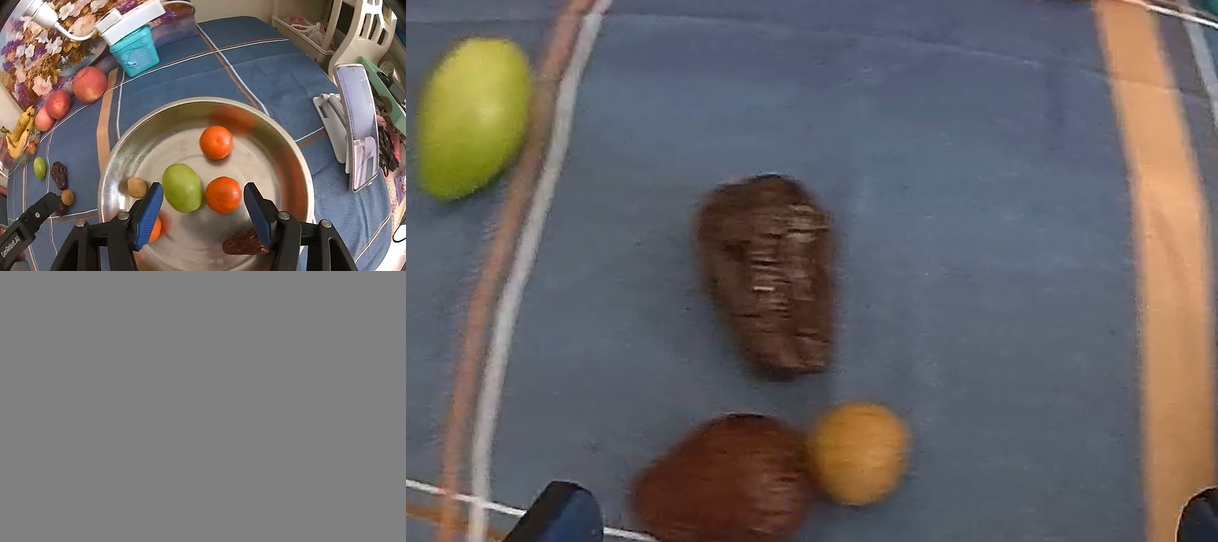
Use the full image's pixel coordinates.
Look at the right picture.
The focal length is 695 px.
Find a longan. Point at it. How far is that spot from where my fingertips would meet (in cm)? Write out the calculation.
Where the fingertips would meet: at (880, 462), depth ≈ 13.1 cm
Longan: at (860, 454), depth ≈ 16.3 cm
Ahead = object depth - fingertip depth = 16.3 - 13.1 = 3.2 cm
Right of the fingertips ≈ -0.5 cm
Down from the fingertips ≈ 0.7 cm
Total distance = √(ahead² + right² + down²) = √(3.2² + (-0.5)² + 0.7²) = 3.3 cm
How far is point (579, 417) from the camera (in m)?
0.18
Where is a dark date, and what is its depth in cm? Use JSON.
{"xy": [722, 484], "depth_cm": 15.2}
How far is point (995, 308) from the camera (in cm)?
20.1
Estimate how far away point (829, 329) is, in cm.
18.2
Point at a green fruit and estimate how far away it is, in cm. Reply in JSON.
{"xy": [474, 116], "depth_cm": 18.1}
